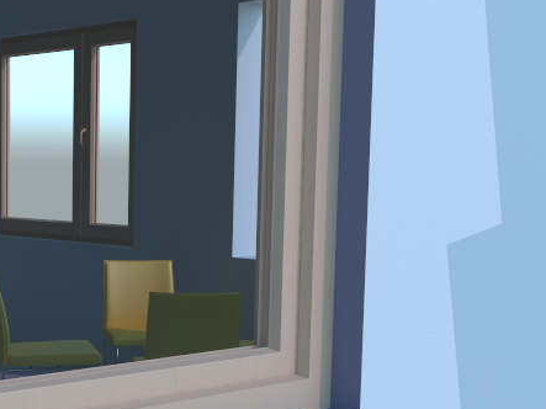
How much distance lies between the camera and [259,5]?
221 inches

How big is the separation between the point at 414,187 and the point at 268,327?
373 millimetres

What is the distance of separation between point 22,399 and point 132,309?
12.6 feet

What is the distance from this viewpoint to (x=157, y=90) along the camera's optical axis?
5.92 metres

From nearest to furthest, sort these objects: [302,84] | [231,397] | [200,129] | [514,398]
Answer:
[231,397] < [302,84] < [514,398] < [200,129]

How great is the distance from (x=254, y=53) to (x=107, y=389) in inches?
163

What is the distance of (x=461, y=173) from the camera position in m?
2.16

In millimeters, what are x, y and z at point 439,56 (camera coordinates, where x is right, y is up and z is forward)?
(299, 269, 2080)

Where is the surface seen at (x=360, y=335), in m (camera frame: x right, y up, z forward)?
(0.15, -0.23, 1.95)

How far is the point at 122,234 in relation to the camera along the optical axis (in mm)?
6201

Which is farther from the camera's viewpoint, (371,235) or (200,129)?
(200,129)

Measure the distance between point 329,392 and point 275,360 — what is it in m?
0.14

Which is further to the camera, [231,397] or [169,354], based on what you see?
[169,354]

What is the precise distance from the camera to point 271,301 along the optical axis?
1928 mm

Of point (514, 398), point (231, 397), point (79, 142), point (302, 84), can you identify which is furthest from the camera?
point (79, 142)

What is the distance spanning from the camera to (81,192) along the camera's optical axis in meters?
6.44

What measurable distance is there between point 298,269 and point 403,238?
8.2 inches

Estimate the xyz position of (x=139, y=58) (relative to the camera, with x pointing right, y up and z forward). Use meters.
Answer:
(-0.73, 0.80, 6.01)

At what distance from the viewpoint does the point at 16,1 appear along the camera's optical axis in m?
6.76

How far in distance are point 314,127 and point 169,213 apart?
398 centimetres

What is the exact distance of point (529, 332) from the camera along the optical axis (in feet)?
7.81

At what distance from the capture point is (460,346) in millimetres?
2182

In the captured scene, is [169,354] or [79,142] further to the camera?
[79,142]
